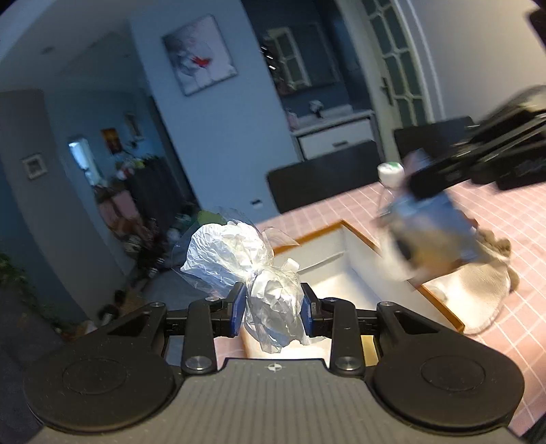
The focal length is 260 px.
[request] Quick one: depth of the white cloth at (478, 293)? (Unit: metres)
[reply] about 0.30 m
